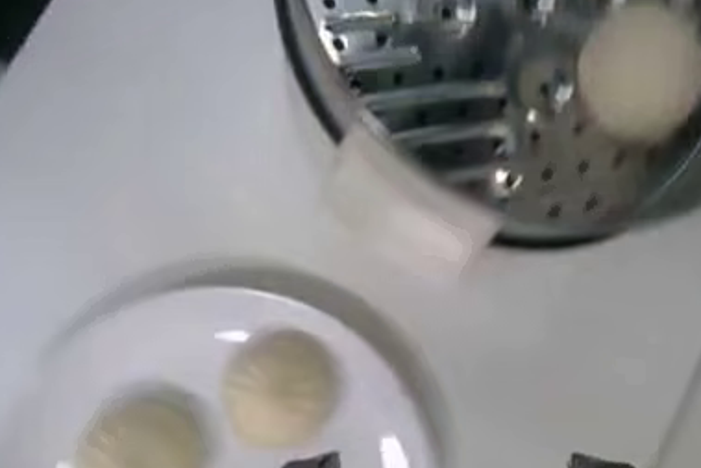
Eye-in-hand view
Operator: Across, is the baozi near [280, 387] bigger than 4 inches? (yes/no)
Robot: No.
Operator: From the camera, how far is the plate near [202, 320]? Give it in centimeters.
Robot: 41.0 centimeters.
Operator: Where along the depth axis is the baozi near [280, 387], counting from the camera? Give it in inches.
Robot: 16.3 inches.
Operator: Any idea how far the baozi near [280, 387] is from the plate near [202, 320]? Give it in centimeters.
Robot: 6.9 centimeters.
